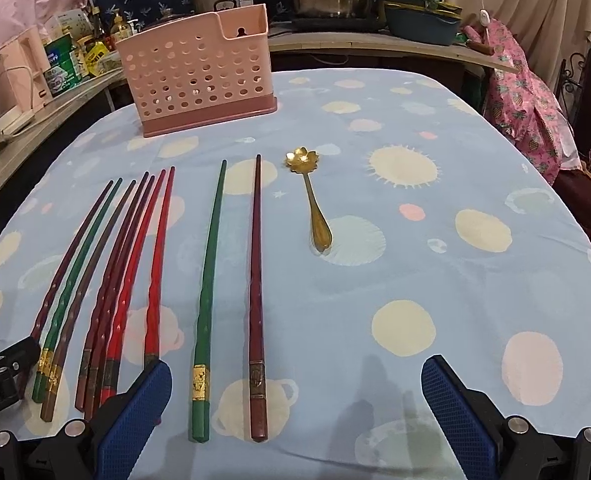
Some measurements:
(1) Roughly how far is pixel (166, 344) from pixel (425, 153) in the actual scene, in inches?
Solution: About 10.7 inches.
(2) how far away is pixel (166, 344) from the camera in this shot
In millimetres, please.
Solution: About 159 millimetres.
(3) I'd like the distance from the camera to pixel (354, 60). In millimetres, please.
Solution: About 731 millimetres.
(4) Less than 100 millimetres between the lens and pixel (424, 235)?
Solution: No.
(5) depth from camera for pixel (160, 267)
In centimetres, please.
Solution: About 19.8 centimetres.
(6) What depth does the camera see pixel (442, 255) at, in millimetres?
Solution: About 186 millimetres.
